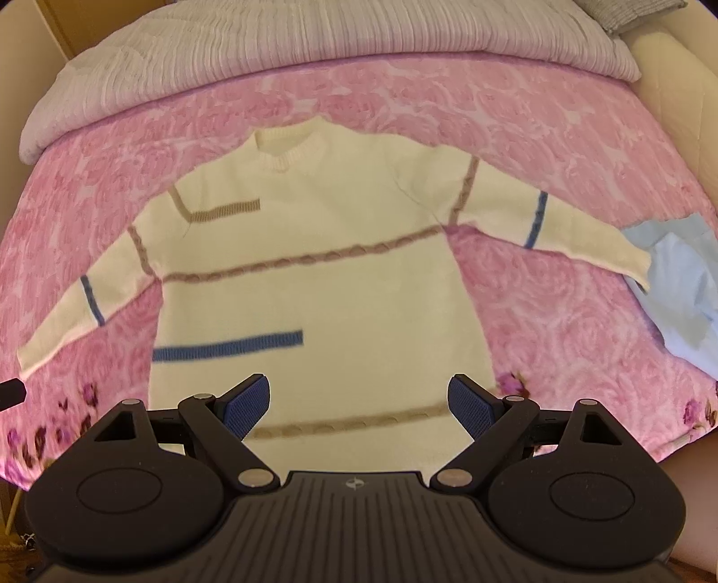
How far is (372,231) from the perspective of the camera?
45.3 cm

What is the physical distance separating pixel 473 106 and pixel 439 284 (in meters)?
0.429

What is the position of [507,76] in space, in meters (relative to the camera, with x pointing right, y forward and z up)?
(0.363, 0.613, 0.550)

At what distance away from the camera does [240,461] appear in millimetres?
62

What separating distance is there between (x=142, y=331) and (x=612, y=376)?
0.681m

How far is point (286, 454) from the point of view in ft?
1.119

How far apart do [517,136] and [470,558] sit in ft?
2.238

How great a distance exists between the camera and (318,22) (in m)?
0.569

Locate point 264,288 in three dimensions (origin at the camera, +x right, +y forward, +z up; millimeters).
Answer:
(-124, 428, 20)

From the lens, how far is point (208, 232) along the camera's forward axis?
46.6 cm

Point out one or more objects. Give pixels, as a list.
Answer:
- light blue garment (678, 287)

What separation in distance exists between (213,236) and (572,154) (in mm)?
682

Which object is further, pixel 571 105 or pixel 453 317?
pixel 571 105

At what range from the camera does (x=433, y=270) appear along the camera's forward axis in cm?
42.2

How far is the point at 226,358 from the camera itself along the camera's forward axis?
39.0 centimetres

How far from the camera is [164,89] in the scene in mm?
605

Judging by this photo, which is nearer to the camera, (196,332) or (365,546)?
(365,546)

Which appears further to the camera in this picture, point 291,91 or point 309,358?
point 291,91
